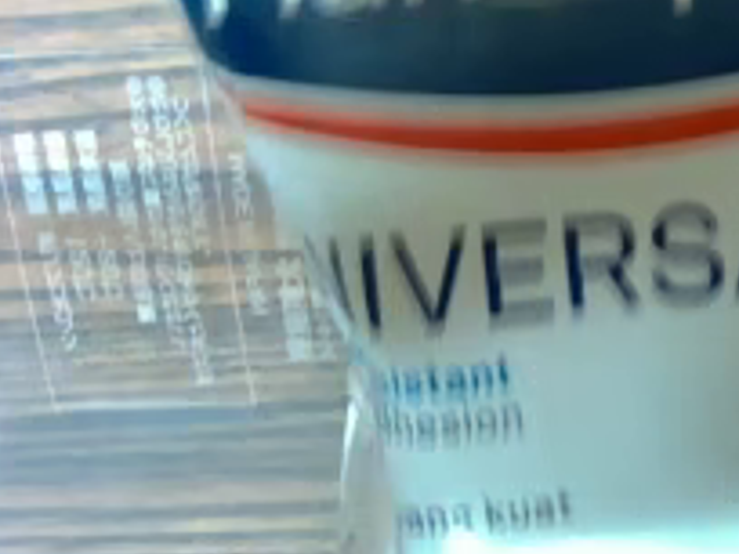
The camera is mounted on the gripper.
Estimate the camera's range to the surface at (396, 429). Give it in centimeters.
9.9 cm.
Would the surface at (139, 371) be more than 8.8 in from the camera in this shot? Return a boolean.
False
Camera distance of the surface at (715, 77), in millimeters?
82 mm.
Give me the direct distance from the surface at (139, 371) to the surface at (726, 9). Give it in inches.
4.4 in.
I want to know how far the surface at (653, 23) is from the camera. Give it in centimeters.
8.2 cm.
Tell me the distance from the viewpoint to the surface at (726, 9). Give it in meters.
0.081 m.
